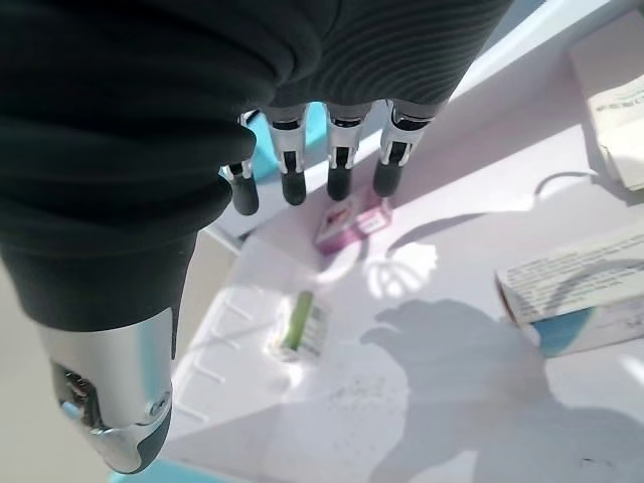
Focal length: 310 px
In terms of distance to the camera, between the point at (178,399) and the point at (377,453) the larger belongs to the point at (178,399).
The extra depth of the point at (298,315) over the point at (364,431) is 0.076 metres.
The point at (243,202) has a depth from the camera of 0.136 metres.
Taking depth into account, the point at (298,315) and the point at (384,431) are 0.125 metres apart.
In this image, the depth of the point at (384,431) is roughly 0.219 metres.
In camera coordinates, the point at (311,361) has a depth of 0.298 metres.
